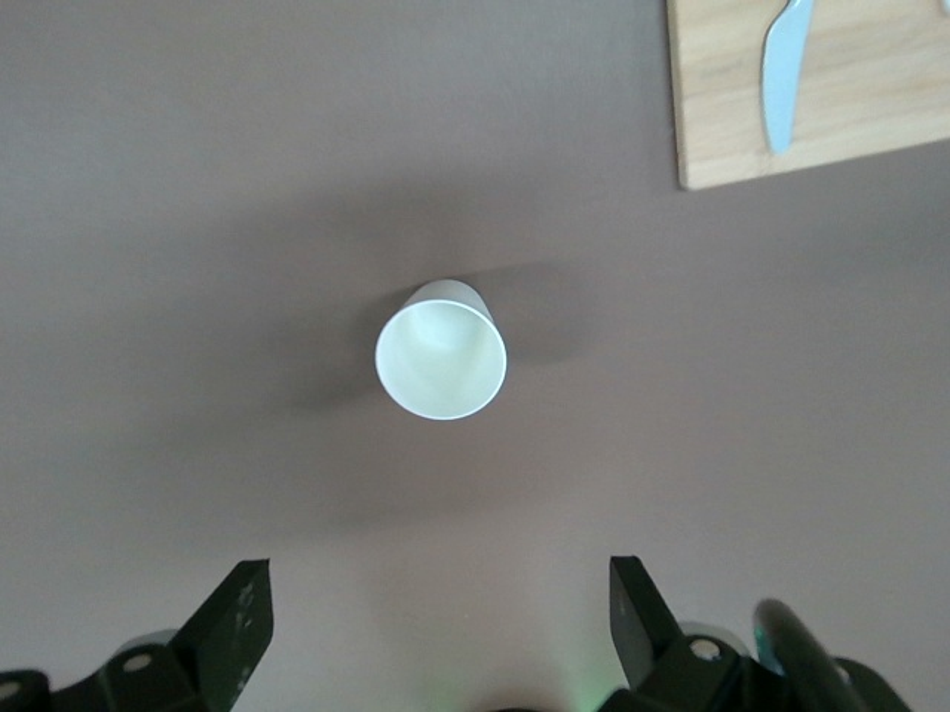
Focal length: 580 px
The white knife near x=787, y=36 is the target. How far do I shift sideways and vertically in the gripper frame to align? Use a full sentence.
The in-plane displacement from the gripper axis to the white knife near x=787, y=36 amounts to 19.1 cm to the right and 22.6 cm up.
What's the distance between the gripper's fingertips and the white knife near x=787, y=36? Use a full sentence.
The white knife near x=787, y=36 lies roughly 35.2 cm from the fingertips.
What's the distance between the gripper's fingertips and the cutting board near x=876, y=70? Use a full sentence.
The cutting board near x=876, y=70 lies roughly 38.0 cm from the fingertips.
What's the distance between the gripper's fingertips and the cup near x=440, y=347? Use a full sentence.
The cup near x=440, y=347 lies roughly 26.0 cm from the fingertips.
